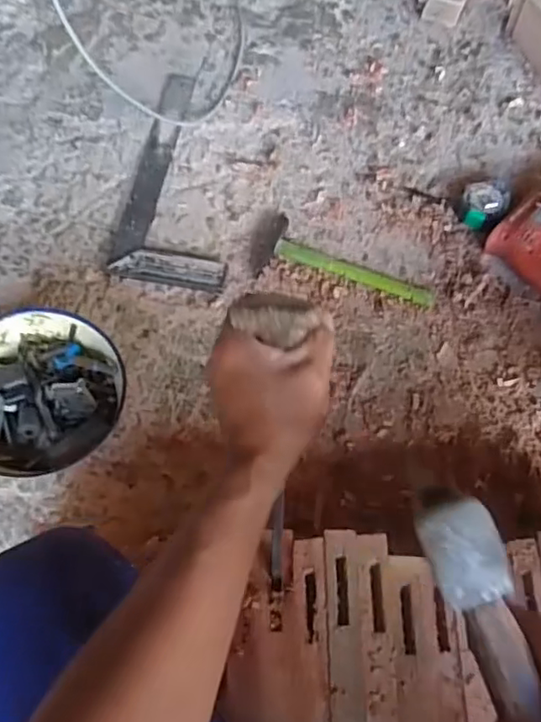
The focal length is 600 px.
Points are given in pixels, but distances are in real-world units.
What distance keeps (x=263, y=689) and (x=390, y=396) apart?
14.82 inches

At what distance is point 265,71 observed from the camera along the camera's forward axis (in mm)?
964

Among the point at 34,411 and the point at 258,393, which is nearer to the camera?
the point at 258,393

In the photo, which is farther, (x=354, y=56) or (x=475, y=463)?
(x=354, y=56)

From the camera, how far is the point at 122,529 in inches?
26.73

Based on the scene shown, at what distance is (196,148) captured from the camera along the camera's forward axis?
90.0 centimetres

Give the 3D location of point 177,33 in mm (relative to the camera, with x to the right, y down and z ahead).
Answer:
(-143, -511, 1003)

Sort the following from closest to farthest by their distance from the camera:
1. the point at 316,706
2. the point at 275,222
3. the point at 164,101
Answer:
the point at 316,706, the point at 275,222, the point at 164,101

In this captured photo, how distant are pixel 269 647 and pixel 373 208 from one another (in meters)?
0.592

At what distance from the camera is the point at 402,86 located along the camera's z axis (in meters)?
0.960

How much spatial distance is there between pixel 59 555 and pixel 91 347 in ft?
1.065

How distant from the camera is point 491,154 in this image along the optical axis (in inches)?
34.93

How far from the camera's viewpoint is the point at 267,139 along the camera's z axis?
90.4 cm

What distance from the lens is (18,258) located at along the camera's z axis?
82.8cm

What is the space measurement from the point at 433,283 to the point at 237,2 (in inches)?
23.85

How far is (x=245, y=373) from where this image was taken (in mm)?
399

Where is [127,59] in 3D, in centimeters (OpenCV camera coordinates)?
(-21.6, -45.6, 97.5)

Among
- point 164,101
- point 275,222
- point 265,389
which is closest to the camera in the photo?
point 265,389

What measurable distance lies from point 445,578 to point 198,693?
0.500 feet

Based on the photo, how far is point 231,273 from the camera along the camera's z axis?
0.810 m

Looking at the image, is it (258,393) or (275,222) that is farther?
(275,222)

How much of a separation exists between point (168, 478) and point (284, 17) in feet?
2.551

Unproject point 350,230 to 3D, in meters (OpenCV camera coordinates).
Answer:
(0.112, -0.176, 0.839)
